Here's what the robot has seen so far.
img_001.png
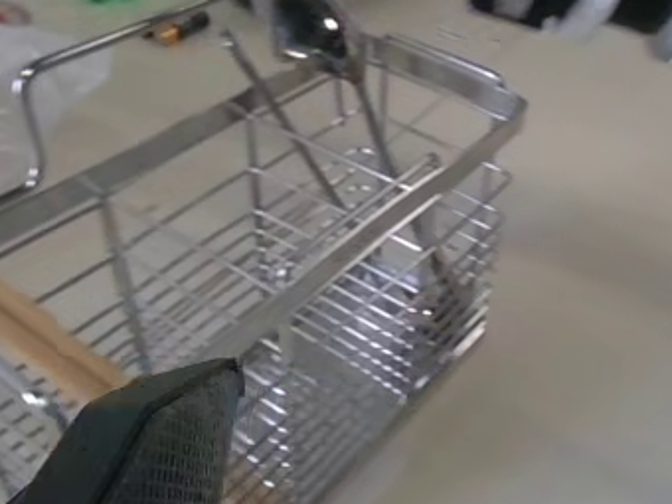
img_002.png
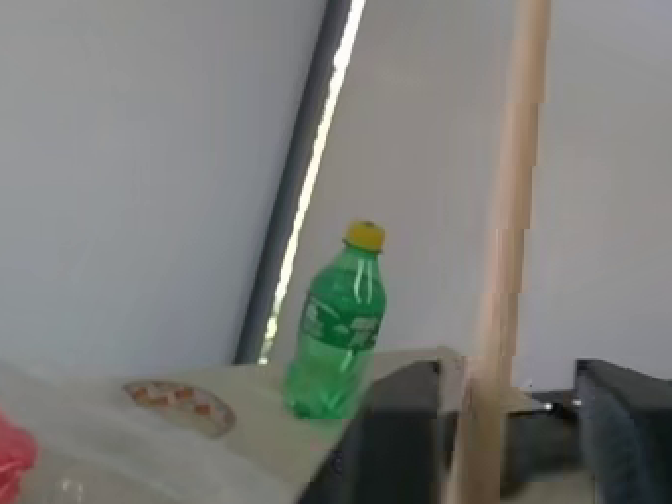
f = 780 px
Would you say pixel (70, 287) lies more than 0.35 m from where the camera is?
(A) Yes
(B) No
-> A
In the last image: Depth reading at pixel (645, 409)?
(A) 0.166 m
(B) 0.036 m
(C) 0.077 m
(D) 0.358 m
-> C
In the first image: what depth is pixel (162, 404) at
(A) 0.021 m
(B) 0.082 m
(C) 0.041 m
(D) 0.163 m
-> B
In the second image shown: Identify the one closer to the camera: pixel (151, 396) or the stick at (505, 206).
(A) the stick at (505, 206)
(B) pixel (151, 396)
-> A
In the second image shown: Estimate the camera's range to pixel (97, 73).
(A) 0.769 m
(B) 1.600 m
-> A
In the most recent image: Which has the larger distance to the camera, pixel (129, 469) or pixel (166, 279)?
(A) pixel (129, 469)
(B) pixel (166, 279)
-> B
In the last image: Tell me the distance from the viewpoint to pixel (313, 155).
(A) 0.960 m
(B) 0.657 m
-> A
